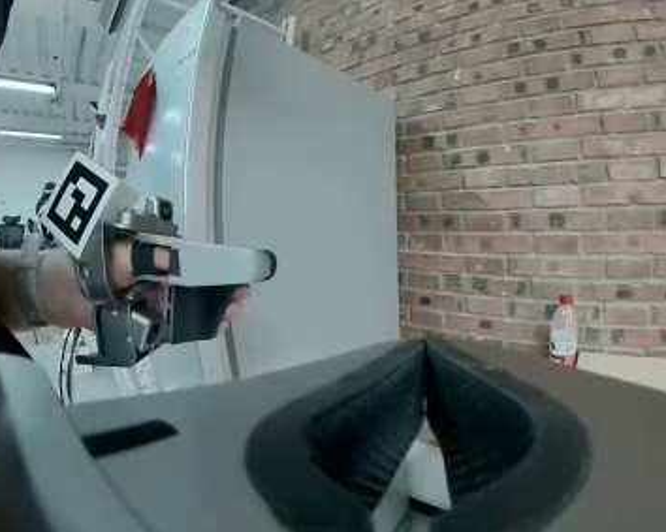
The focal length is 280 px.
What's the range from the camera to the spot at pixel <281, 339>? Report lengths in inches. 21.5in
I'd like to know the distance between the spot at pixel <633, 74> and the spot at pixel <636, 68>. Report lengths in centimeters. 2.0cm
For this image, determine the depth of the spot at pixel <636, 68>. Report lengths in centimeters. 29.7cm
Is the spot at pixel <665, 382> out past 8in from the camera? Yes
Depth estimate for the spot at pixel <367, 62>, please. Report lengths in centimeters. 84.5cm
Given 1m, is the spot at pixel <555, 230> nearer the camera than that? Yes
